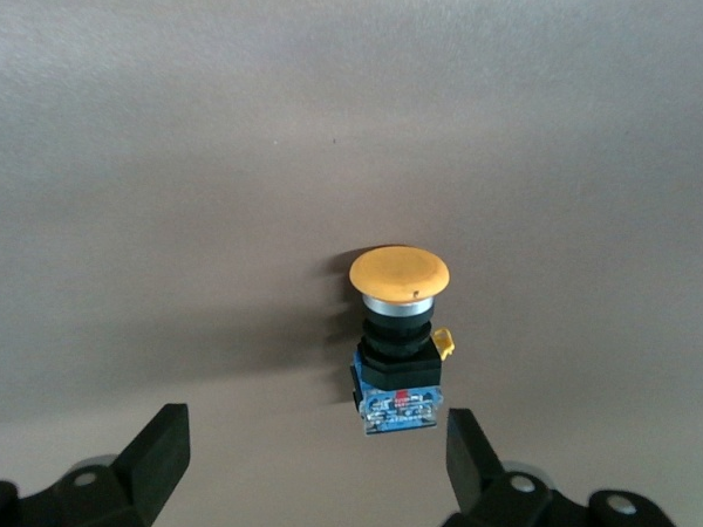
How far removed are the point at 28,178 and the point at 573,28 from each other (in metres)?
0.207

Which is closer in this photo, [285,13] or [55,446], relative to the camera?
[285,13]

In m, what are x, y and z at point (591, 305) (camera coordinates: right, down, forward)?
(0.118, 0.020, 0.223)

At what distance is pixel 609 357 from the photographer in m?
0.240

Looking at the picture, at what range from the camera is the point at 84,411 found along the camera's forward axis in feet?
0.677

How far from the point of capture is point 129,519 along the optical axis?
84 millimetres

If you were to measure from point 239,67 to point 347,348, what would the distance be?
0.128 m

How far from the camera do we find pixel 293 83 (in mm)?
162

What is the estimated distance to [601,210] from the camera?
202 mm

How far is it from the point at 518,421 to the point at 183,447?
18.1 cm

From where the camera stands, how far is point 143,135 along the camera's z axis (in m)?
0.161

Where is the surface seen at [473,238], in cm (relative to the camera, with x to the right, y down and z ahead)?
(5.4, -1.1, 19.9)

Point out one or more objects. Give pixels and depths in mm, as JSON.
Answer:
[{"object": "button", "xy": [398, 328], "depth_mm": 181}]

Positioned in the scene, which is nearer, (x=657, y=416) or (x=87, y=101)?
(x=87, y=101)

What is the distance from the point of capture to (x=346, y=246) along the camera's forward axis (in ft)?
0.629

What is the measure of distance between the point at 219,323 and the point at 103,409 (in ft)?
0.232

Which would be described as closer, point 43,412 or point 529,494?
point 529,494

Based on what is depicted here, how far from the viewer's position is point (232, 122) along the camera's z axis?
16.4 cm
